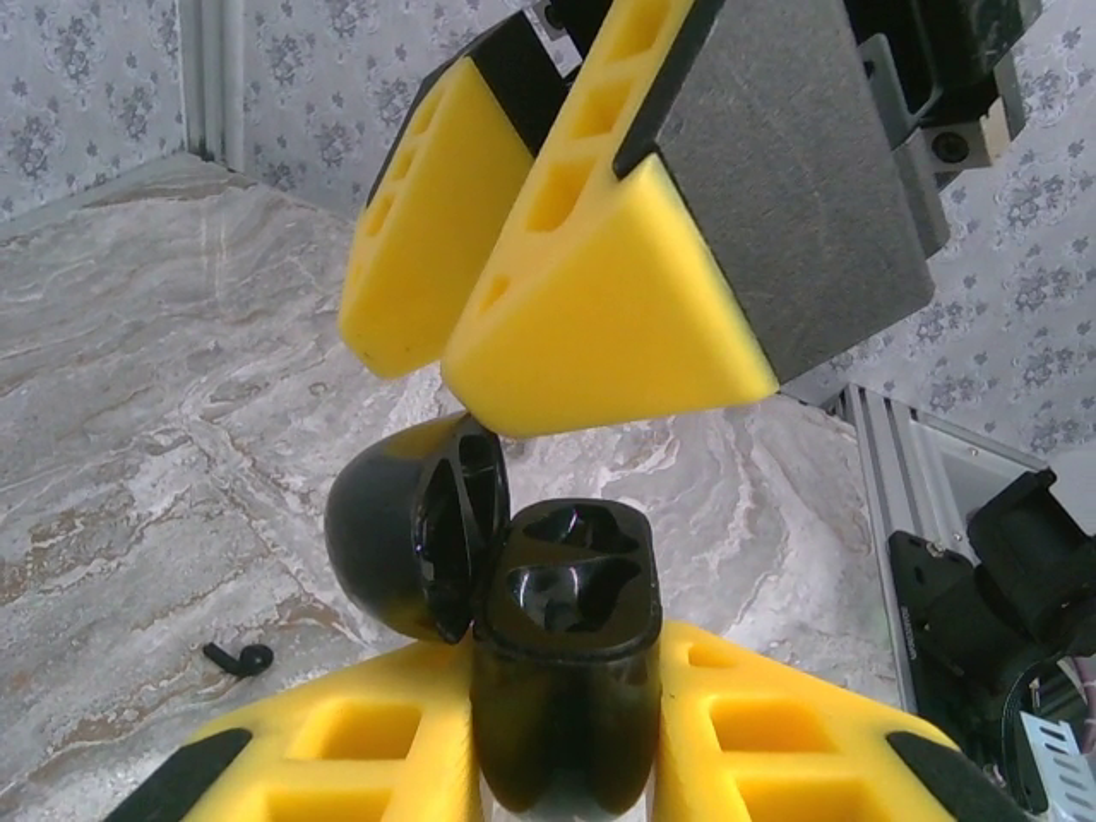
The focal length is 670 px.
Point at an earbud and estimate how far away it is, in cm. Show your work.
Pixel: (257, 658)
Endpoints: (211, 659), (270, 661)
Size in pixels = √((270 - 211)² + (661 - 659)²) = 59 px
Actual size ≈ 2.8 cm
Distance from the camera = focal length × actual size / size in pixels = 670 × 2.8 / 59 = 31.8 cm
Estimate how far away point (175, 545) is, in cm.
35.9
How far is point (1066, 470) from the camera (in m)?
0.69
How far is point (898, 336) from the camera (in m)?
0.68
